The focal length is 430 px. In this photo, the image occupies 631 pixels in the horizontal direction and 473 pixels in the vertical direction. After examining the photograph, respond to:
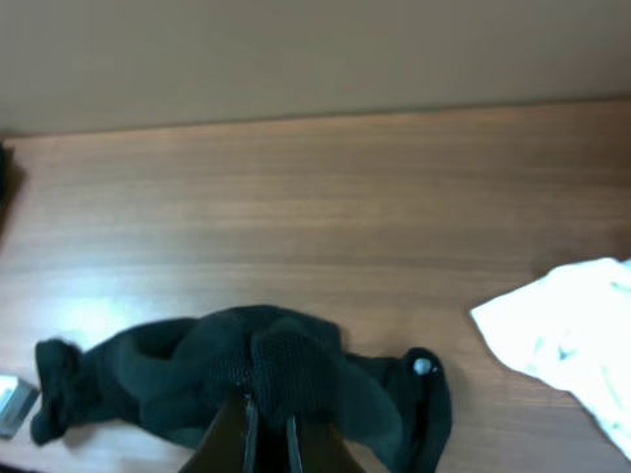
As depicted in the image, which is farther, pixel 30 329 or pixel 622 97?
pixel 622 97

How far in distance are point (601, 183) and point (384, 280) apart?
292mm

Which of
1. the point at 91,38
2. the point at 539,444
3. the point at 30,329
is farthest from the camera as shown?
the point at 30,329

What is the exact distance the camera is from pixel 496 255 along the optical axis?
1.719 ft

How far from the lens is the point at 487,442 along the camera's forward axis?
0.446 metres

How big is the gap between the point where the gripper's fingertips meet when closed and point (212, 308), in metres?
0.457

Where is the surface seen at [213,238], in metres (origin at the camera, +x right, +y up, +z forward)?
(-0.139, -0.003, 0.572)

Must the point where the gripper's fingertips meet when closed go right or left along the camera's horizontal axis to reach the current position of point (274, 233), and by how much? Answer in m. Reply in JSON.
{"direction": "left", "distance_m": 0.047}

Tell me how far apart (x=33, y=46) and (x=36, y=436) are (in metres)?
0.466

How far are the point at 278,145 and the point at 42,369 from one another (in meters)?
0.425

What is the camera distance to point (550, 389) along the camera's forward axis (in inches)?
18.11

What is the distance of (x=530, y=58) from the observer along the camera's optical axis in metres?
0.528

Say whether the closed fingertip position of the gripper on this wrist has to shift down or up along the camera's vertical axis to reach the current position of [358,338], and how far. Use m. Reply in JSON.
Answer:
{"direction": "down", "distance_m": 0.083}

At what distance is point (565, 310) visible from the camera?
0.475 meters

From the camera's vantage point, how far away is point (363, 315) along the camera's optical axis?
1.672 ft

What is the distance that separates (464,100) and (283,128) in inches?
10.06

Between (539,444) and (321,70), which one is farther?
(321,70)

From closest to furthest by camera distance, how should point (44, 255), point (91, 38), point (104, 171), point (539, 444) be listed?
point (539, 444)
point (91, 38)
point (44, 255)
point (104, 171)

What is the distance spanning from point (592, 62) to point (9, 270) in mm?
821

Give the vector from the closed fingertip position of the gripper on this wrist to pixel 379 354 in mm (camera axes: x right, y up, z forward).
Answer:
(80, -99, 396)

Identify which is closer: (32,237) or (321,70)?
(321,70)

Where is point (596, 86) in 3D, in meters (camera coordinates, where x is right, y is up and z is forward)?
(0.358, 0.193, 0.575)

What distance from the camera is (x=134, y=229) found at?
0.591 meters

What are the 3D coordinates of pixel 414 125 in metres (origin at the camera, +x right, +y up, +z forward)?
(0.138, 0.156, 0.612)

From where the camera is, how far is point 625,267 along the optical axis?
476 millimetres

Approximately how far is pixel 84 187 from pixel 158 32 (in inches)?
11.05

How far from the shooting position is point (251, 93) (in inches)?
23.27
